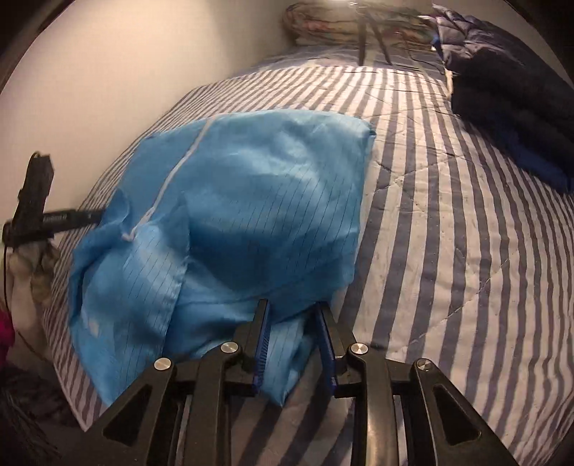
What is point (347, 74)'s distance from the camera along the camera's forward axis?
382mm

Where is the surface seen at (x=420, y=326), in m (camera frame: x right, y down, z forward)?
(0.084, 0.050, 0.117)

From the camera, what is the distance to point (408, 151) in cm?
19.5

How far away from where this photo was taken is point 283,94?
1.178ft

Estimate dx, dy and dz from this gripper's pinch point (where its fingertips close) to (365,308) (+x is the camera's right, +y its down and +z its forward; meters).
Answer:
(0.048, 0.002, 0.004)

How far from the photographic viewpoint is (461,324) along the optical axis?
10.8 cm

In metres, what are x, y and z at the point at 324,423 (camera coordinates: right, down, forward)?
(0.021, 0.106, 0.102)

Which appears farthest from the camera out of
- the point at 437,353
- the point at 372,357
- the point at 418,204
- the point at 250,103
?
the point at 250,103

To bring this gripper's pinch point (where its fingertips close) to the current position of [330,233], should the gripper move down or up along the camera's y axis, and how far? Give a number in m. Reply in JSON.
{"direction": "up", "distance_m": 0.044}

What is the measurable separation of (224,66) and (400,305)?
0.869m

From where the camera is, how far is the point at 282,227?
118mm

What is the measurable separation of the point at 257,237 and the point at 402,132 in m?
0.231

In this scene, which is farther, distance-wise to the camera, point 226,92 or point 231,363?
point 226,92

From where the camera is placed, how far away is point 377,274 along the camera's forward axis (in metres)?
0.142

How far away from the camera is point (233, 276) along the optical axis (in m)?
0.121

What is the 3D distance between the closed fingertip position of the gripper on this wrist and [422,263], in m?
0.098

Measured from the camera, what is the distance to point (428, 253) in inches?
5.50

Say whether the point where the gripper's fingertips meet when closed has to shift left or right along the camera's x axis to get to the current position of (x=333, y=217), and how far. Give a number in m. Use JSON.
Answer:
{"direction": "right", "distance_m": 0.023}

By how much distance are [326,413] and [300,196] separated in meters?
0.131

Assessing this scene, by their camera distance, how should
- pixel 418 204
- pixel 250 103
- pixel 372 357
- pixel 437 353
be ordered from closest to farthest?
pixel 372 357 → pixel 437 353 → pixel 418 204 → pixel 250 103

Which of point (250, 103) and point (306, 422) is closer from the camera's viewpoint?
point (306, 422)

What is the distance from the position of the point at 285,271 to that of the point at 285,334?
1.40 inches

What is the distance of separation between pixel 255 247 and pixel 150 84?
62.6 centimetres

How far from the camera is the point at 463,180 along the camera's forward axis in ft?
0.529

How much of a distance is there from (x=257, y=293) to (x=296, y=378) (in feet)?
0.186

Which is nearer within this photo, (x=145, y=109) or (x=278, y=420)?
(x=278, y=420)

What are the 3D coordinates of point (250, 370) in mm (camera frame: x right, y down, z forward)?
(-14, 44, 70)
